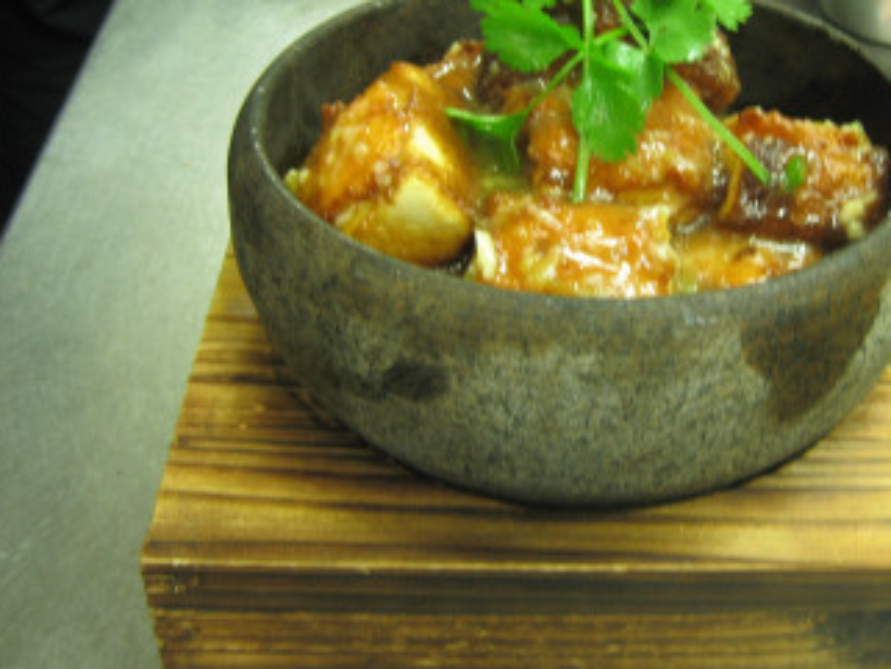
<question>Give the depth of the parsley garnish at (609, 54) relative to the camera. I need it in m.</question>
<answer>0.491 m</answer>
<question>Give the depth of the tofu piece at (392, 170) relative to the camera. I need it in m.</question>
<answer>0.483 m</answer>
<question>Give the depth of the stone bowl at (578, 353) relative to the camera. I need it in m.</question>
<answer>0.429 m</answer>
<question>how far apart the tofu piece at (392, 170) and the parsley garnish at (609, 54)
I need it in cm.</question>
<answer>7.1 cm</answer>
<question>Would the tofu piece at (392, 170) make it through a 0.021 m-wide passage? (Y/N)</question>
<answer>N</answer>
